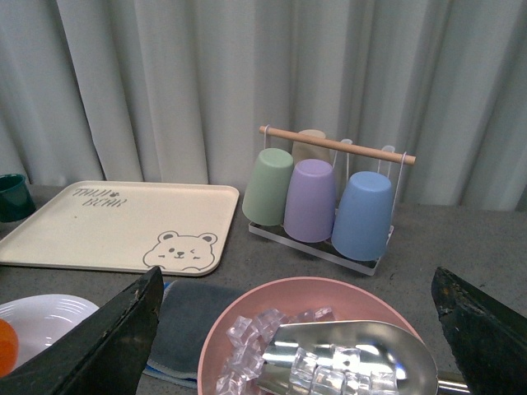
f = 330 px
[request] In end-effector terms, how much left/right and up/down until the tool tip points at the scoop at 387,336?
[A] right 101 mm / up 178 mm
[B] left 101 mm / up 178 mm
[C] right 101 mm / down 178 mm
[D] left 101 mm / down 178 mm
[reply] C
[request] How far should I advance the hand so its fingertips are level with the cups at 312,202?
[A] 699 mm
[B] 319 mm
[C] 146 mm
[reply] B
[request] Should you shift left or right to be lined up with the cups at 312,202?
[A] right
[B] left
[reply] A
[request] In the direction the gripper is pointing, how far off is the scoop at 387,336?
[A] 38 mm
[B] 55 mm
[C] 79 mm
[D] 114 mm
[reply] D
